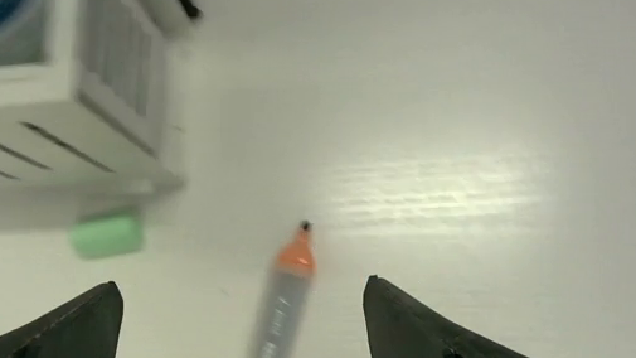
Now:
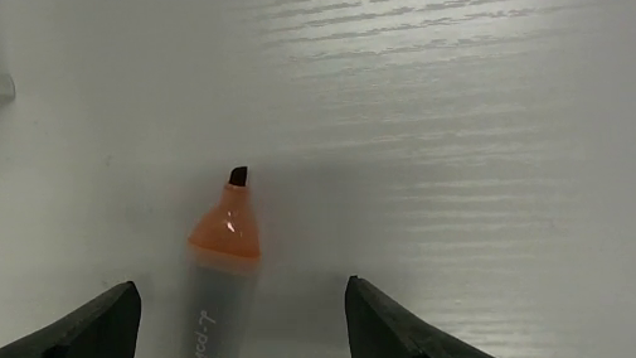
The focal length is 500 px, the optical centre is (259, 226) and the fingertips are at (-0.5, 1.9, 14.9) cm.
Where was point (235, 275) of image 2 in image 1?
[299, 276]
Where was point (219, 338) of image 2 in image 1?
[289, 315]
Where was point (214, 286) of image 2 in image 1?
[287, 283]
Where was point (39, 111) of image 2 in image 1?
[199, 197]
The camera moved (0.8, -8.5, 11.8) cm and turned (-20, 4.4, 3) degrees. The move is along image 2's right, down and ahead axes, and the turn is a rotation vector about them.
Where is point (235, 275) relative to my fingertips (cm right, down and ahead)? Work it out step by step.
Match in image 1: (299, 276)
Lens distortion: small
With the camera's turn undone = (299, 276) rotated by (20, -4.4, -3) degrees = (259, 98)
Disparity in y = 98 - 275 = -177 px
Pixels from centre = 98 - 226 = -128 px
Depth = (focal length · move down - pixels from centre · move ahead) / disparity = (500 · (-8.5) - (-128) · 11.8) / (-177) = (-4250 - (-1510.4)) / (-177) = -2739.6 / (-177) = 15.5 cm
Right of the camera = (x - centre x) · depth / focal length = (235 - 259) · 15.5 / 500 = -0.7 cm
Down from the camera = (y - centre y) · depth / focal length = (275 - 226) · 15.5 / 500 = 1.5 cm
Offset = (right, down, depth) - fingertips = (-0.7, 1.5, 15.5) - (-0.5, 1.9, 14.9) = (-0.2, -0.4, 0.6) cm
Is that point where the fingertips would close? maybe
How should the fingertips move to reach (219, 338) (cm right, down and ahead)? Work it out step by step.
Match in image 1: (289, 315)
Lens distortion: small
With the camera's turn undone = (289, 315) rotated by (20, -4.4, -3) degrees = (250, 138)
Disparity in y = 138 - 338 = -200 px
Pixels from centre = 138 - 226 = -88 px
Depth = (focal length · move down - pixels from centre · move ahead) / disparity = (500 · (-8.5) - (-88) · 11.8) / (-200) = (-4250 - (-1038.4)) / (-200) = -3211.6 / (-200) = 16.1 cm
Right of the camera = (x - centre x) · depth / focal length = (219 - 259) · 16.1 / 500 = -1.3 cm
Down from the camera = (y - centre y) · depth / focal length = (338 - 226) · 16.1 / 500 = 3.6 cm
Offset = (right, down, depth) - fingertips = (-1.3, 3.6, 16.1) - (-0.5, 1.9, 14.9) = (-0.8, 1.7, 1.2) cm
Is that point where the fingertips would close? no
